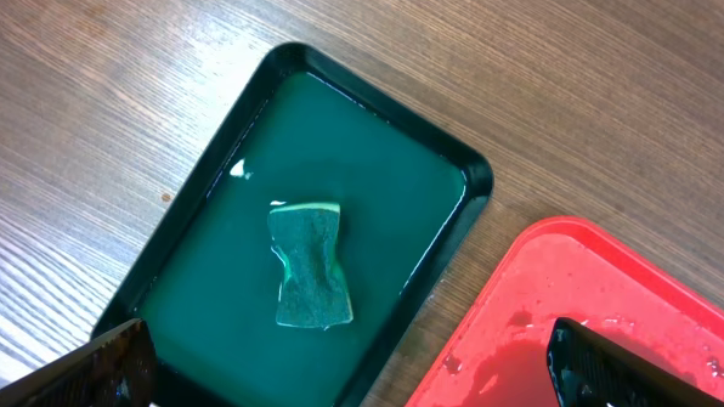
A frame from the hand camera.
Q: Tell me how far it is between point [717, 29] and point [659, 286].
1: 22.2 centimetres 2: 42.6 centimetres 3: 11.5 centimetres
A: 1
Q: I need the actual distance from point [561, 37] to point [249, 373], not the on-screen one.
1: 37.4 centimetres 2: 17.4 centimetres 3: 8.1 centimetres 4: 3.8 centimetres
A: 1
Q: Camera distance of point [293, 391]?
1: 31.1 centimetres 2: 20.3 centimetres
A: 1
Q: depth of point [659, 286]
1: 70.0 centimetres 2: 14.5 centimetres 3: 31.9 centimetres
A: 3
Q: Using depth, how far is point [395, 264] from point [293, 391]?
1: 12.9 centimetres 2: 21.4 centimetres 3: 35.2 centimetres
A: 1
Q: Tell me how far into the scene point [717, 29] sits, measured from the camera.
1: 33.5 centimetres 2: 18.0 centimetres
A: 1
